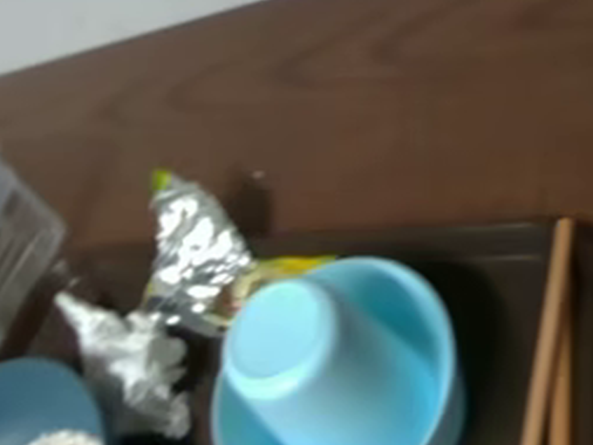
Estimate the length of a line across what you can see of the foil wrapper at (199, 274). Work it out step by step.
True size ~ 8.2 cm
Endpoints: (195, 330), (205, 193)
Size in the image = sqrt((205 - 195)**2 + (330 - 193)**2) = 137 px
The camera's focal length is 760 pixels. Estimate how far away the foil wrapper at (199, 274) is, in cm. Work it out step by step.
Distance = focal length * true size / size in the image = 760 * 8.2 / 137 = 45.5 cm
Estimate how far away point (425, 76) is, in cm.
51.8
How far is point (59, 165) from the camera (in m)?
0.673
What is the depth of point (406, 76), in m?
0.527
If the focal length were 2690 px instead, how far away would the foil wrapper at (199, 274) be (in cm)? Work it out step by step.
Distance = focal length * true size / size in the image = 2690 * 8.2 / 137 = 161.0 cm
